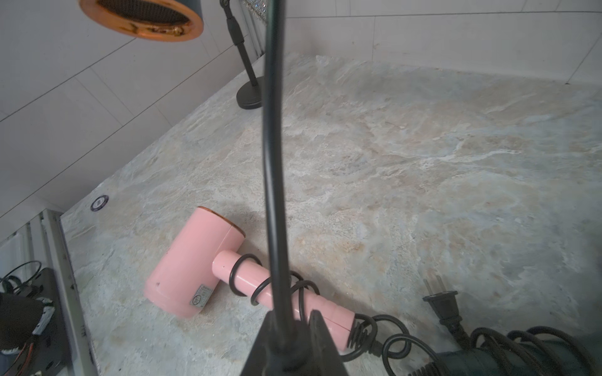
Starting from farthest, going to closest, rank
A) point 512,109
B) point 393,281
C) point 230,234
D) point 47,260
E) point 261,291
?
point 47,260 > point 512,109 > point 230,234 > point 393,281 > point 261,291

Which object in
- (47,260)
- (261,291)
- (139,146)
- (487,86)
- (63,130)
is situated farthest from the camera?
(139,146)

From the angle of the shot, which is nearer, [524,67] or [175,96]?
[524,67]

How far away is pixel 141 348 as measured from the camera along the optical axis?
0.274m

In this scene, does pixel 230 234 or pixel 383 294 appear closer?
pixel 383 294

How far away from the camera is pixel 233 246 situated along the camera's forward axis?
0.272 m

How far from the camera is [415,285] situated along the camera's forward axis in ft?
0.753

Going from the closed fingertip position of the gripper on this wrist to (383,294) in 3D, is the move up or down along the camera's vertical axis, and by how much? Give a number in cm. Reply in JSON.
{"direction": "down", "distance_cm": 4.7}

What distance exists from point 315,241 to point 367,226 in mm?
72

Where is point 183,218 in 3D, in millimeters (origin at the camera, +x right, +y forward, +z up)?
(-195, 380, -31)

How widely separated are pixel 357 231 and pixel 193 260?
0.204 meters

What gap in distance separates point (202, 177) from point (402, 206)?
364 millimetres

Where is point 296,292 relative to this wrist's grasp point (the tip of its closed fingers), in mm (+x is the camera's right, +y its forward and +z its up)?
(4, 119, -37)

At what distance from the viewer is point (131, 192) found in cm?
46.8

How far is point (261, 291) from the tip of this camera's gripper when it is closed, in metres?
0.131

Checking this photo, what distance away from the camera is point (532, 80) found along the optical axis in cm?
33.8

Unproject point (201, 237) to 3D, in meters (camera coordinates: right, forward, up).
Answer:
(-0.107, 0.251, -0.042)

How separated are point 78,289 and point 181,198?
211mm

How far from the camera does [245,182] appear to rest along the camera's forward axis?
387mm

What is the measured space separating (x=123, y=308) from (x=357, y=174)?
39.9 cm

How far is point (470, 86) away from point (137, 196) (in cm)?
67.1

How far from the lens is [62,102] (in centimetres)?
48.2

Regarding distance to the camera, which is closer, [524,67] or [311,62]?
[524,67]

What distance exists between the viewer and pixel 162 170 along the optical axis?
48.2 centimetres

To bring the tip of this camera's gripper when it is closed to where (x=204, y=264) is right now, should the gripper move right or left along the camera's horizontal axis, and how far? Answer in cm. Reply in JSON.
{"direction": "left", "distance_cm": 10.1}

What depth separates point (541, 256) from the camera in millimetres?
214

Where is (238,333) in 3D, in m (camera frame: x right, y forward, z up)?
(-0.064, 0.252, -0.148)
